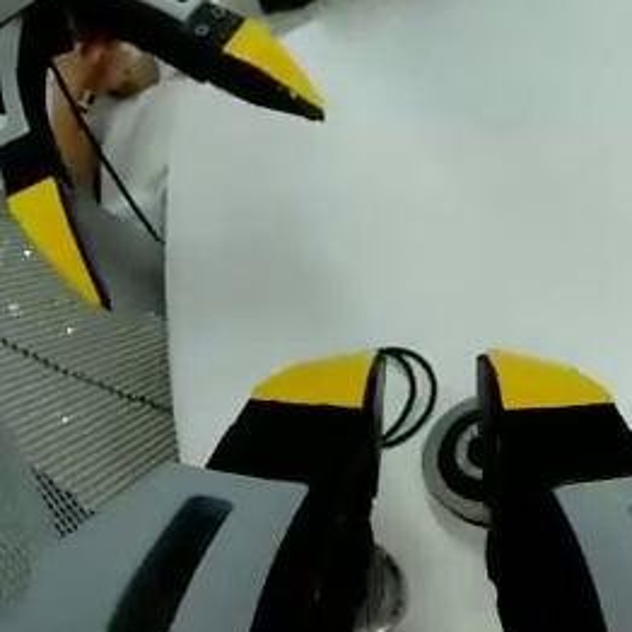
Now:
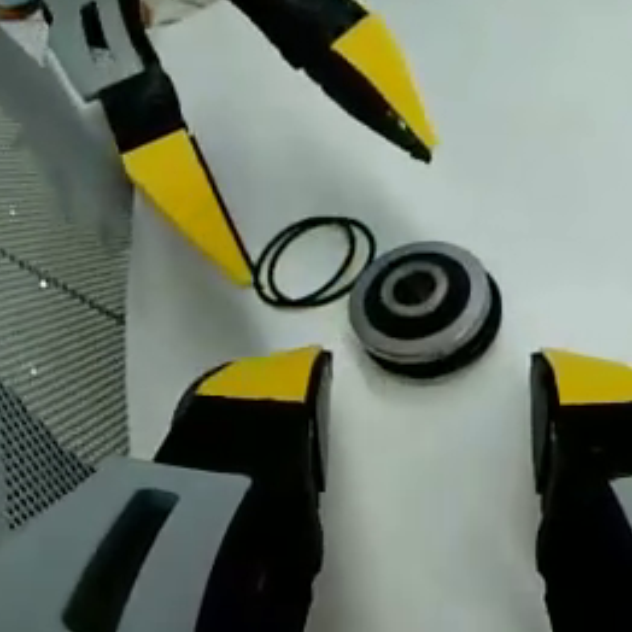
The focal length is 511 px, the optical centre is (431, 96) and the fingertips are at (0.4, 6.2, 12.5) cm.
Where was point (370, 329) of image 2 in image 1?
[441, 481]
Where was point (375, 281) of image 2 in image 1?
[447, 437]
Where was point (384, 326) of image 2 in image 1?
[455, 484]
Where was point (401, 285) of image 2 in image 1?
[470, 449]
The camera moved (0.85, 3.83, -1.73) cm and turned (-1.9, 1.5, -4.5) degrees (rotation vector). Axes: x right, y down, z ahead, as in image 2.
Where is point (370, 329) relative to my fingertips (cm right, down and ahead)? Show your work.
In image 1: (441, 481)
Lens distortion: too large to triangulate
Depth ≈ 13.1 cm
Right of the camera ≈ -1.7 cm
Down from the camera ≈ 6.5 cm
From the fingertips = (right, down, depth) − fingertips = (-1.7, 6.5, 13.1) − (0.4, 6.2, 12.5) = (-2.1, 0.3, 0.6) cm
Would closing now pinch that exact spot? maybe
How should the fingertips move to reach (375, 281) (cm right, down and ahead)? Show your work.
In image 1: (447, 437)
Lens distortion: too large to triangulate
Depth ≈ 14.5 cm
Right of the camera ≈ -1.7 cm
Down from the camera ≈ 5.5 cm
From the fingertips = (right, down, depth) − fingertips = (-1.7, 5.5, 14.5) − (0.4, 6.2, 12.5) = (-2.1, -0.7, 2.0) cm
Would closing now pinch that exact spot? no
